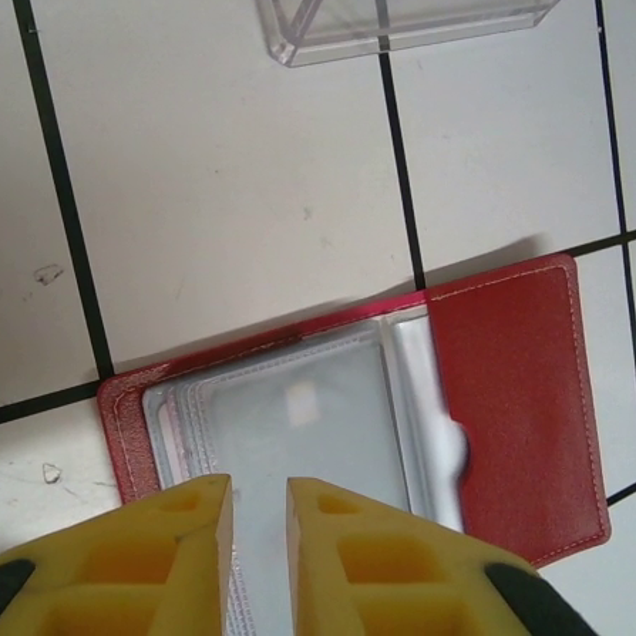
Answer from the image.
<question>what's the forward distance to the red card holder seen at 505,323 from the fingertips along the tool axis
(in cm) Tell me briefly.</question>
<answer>9.0 centimeters more.</answer>
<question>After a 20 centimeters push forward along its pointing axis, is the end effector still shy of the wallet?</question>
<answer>no</answer>
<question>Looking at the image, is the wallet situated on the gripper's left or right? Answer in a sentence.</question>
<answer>I'm going with right.</answer>
